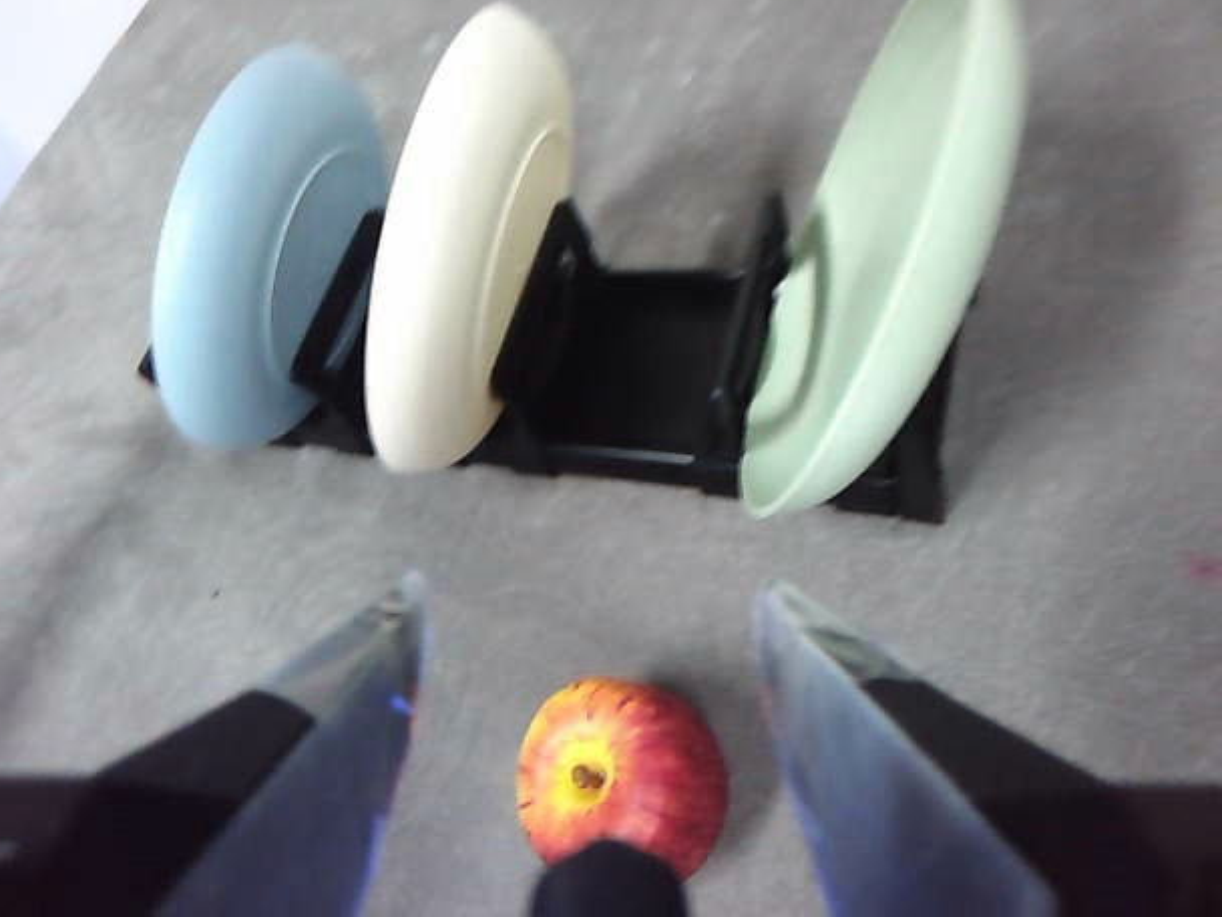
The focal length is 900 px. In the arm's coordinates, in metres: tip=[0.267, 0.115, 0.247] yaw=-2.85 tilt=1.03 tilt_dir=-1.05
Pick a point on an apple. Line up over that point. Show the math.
Apple: pixel (622, 765)
Where the gripper would land: (827, 880)
Gap right in the image ≈ -0.053 m
Gap up in the image ≈ 0.027 m
Image right, in the arm's axes = (cos(yaw), sin(yaw)) = (cos(-2.85), sin(-2.85)) = (-0.958, -0.287)
Image up, in the arm's axes = (-sin(yaw), cos(yaw)) = (0.287, -0.958)
Move = gap right × image right + gap up × image up = -0.053 × (-0.958, -0.287) + 0.027 × (0.287, -0.958) = (0.059, -0.011) m
Target = tip + move = (0.267, 0.115) + (0.059, -0.011) = (0.326, 0.104) m
Length of the move = √(0.059² + (-0.011)²) = 0.060 m
Lined up already (within 0.02 m)? 0.060 ≥ 0.02, so no
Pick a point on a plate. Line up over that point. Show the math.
Plate: pixel (282, 173)
Where the gripper would land: (827, 880)
Gap right in the image ≈ -0.167 m
Gap up in the image ≈ 0.254 m
Image right, in the arm's axes = (cos(yaw), sin(yaw)) = (cos(-2.85), sin(-2.85)) = (-0.958, -0.287)
Image up, in the arm's axes = (-sin(yaw), cos(yaw)) = (0.287, -0.958)
Move = gap right × image right + gap up × image up = -0.167 × (-0.958, -0.287) + 0.254 × (0.287, -0.958) = (0.233, -0.195) m
Target = tip + move = (0.267, 0.115) + (0.233, -0.195) = (0.500, -0.080) m
Length of the move = √(0.233² + (-0.195)²) = 0.304 m
Lined up already (within 0.02 m)? 0.304 ≥ 0.02, so no
